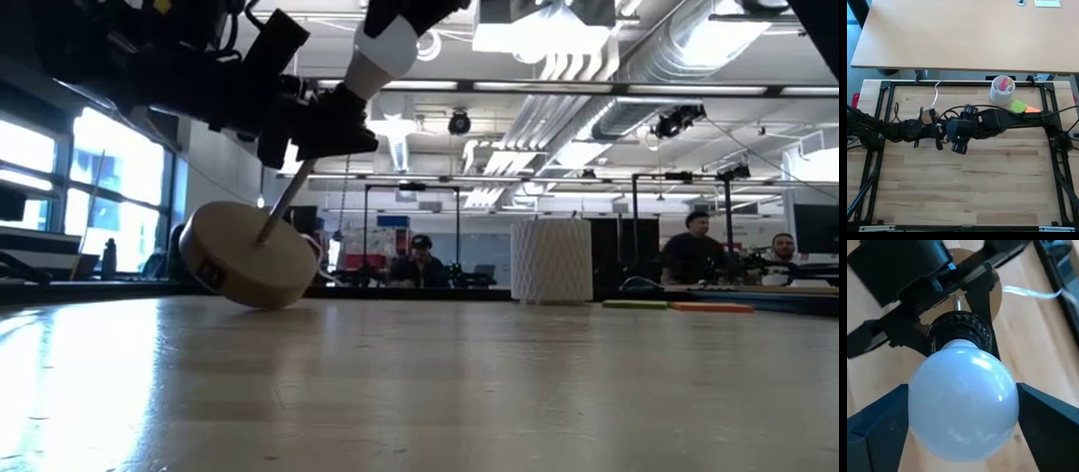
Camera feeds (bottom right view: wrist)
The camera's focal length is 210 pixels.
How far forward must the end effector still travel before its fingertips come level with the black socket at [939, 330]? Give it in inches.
Around 3 inches forward.

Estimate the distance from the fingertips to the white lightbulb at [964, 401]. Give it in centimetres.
About 2 centimetres from the white lightbulb at [964, 401].

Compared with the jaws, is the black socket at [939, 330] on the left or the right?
Left!

